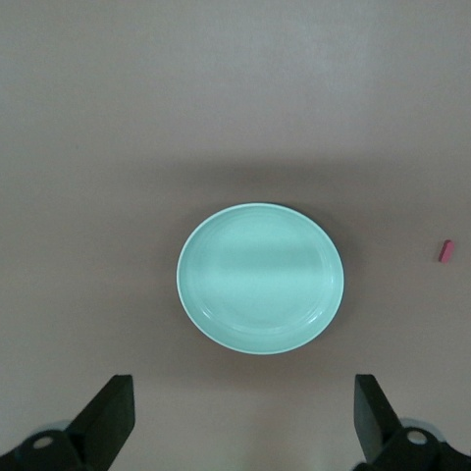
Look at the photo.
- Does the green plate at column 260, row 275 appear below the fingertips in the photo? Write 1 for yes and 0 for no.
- 0
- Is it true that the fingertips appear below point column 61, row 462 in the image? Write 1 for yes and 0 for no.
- 0
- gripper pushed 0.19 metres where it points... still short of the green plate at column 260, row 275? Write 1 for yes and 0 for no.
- 1
